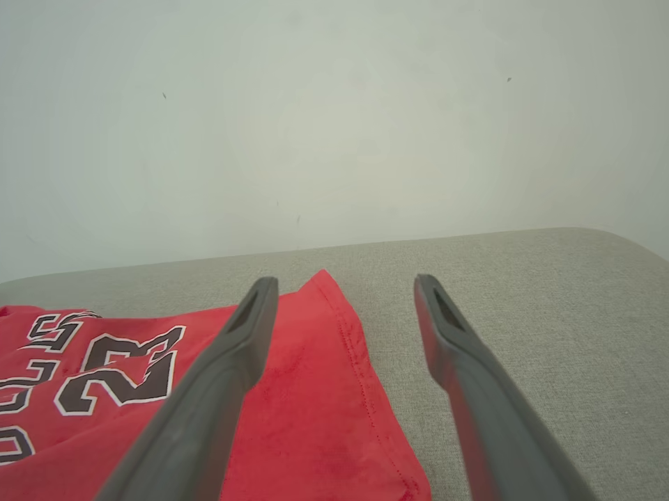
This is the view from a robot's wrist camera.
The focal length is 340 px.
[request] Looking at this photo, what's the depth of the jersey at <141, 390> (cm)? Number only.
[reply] 24.2
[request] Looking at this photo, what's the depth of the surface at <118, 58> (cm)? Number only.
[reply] 60.5
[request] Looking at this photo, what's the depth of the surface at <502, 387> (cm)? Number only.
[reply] 6.7
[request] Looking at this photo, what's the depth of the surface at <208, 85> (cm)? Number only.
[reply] 60.2
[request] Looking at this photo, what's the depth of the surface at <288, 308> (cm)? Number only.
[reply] 30.7
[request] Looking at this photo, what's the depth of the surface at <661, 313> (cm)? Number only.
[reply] 26.8
